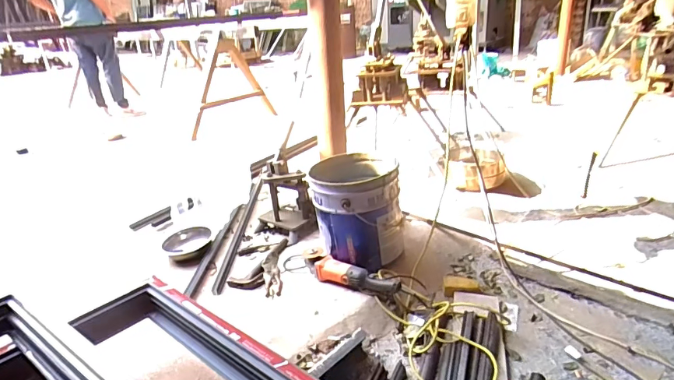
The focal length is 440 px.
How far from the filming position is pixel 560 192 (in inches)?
74.52

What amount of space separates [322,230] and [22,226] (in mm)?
1414

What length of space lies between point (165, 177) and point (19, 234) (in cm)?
68.4

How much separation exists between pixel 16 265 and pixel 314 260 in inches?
45.45

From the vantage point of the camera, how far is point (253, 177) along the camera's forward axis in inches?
76.63

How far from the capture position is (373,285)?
125.2 centimetres

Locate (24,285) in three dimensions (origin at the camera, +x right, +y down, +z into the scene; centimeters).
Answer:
(-107.9, 32.9, 151.0)

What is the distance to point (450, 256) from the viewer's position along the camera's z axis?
1507mm

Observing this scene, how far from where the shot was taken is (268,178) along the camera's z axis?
1615mm

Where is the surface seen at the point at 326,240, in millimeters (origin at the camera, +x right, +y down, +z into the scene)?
(-33, 158, 1381)

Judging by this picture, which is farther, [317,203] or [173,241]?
[173,241]

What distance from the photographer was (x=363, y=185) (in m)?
1.25

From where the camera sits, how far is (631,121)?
95.45 inches

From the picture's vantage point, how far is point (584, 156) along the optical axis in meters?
2.18

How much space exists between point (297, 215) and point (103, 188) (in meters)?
1.18

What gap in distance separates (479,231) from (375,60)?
0.84 meters

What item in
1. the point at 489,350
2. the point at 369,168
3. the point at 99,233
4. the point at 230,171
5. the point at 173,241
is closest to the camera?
the point at 489,350

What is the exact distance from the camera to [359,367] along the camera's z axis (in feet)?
3.57

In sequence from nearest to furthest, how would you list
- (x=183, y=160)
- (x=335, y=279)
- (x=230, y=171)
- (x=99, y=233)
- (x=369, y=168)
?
(x=335, y=279), (x=369, y=168), (x=99, y=233), (x=230, y=171), (x=183, y=160)

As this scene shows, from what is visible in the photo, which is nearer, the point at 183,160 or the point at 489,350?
the point at 489,350

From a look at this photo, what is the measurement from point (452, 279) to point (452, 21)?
0.76 metres

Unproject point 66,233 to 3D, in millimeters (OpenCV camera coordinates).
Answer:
(-1137, 185, 1838)
